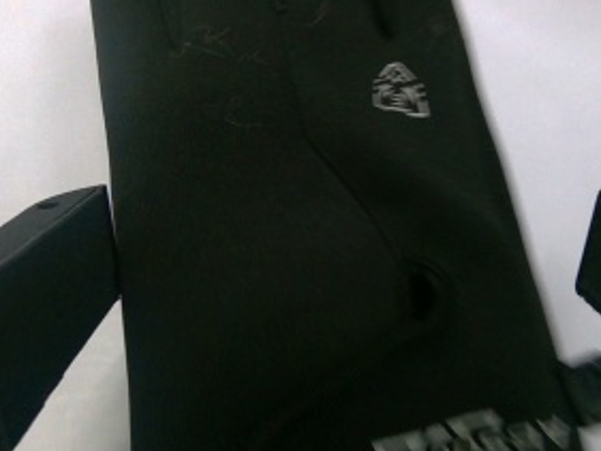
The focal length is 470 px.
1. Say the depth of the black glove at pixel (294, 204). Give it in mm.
around 94 mm
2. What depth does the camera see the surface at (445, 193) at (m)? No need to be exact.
around 0.09 m
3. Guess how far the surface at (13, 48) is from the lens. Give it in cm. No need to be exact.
around 15 cm
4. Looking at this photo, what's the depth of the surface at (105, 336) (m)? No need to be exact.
around 0.12 m
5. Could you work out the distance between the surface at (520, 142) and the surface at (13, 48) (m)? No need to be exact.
around 0.16 m
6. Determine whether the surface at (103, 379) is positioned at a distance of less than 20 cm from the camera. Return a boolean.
true
